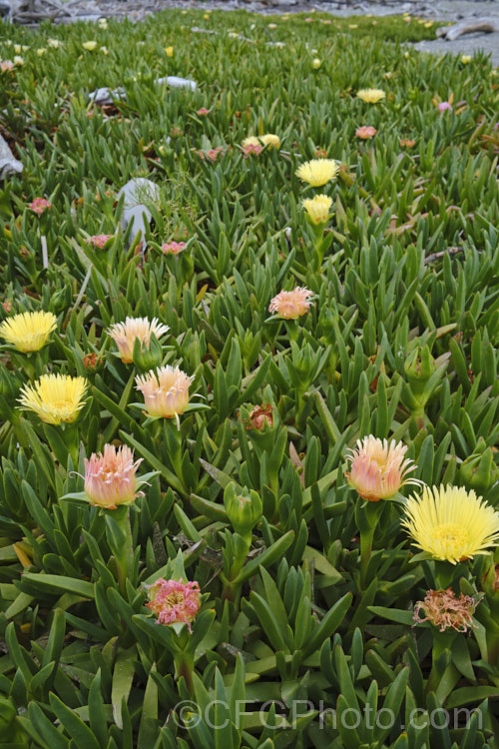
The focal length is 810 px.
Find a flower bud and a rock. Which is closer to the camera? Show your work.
Flower bud: at (243, 508), depth ≈ 70.4 cm
Rock: at (138, 205), depth ≈ 145.9 cm
Compare the depths: 70.4 < 145.9
Answer: flower bud
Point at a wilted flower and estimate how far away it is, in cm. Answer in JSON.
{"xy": [378, 468], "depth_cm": 68.1}
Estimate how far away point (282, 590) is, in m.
0.752
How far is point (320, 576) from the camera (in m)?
0.778
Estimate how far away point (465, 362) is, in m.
0.978
